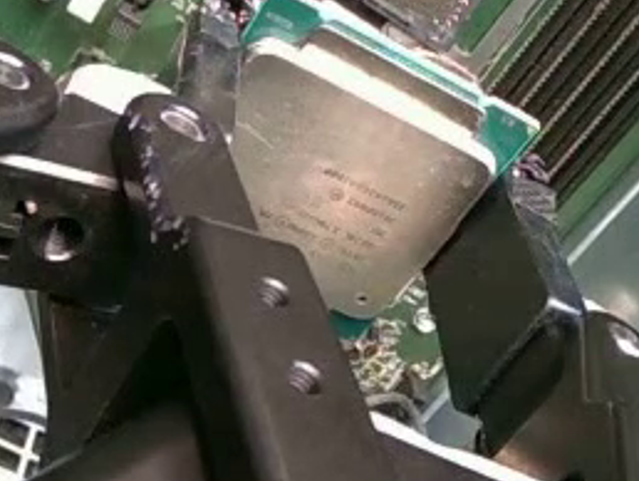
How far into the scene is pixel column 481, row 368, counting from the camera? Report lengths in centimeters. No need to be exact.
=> 13 cm
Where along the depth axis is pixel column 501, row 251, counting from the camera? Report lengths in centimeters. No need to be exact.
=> 14 cm
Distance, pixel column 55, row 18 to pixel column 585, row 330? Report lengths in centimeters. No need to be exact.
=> 17 cm
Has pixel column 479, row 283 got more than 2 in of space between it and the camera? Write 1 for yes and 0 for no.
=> 1
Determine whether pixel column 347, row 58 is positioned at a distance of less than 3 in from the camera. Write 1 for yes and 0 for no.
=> 0
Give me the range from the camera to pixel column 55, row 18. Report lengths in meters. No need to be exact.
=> 0.24 m
